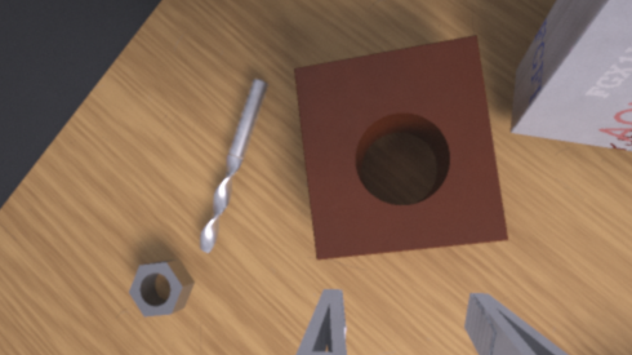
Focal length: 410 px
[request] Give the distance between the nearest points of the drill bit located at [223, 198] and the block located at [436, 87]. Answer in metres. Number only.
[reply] 0.023
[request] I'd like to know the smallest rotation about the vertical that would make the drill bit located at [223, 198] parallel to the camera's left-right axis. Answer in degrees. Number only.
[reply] 71
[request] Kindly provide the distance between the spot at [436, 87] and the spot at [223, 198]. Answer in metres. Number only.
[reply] 0.116
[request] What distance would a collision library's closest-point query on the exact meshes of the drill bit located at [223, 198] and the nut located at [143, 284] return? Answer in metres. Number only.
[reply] 0.014
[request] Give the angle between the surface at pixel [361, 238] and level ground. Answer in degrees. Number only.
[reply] 0
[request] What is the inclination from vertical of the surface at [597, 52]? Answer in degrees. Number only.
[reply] 17
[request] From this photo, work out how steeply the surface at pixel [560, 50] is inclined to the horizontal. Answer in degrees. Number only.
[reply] 90
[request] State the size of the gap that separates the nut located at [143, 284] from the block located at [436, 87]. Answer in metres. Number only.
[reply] 0.074
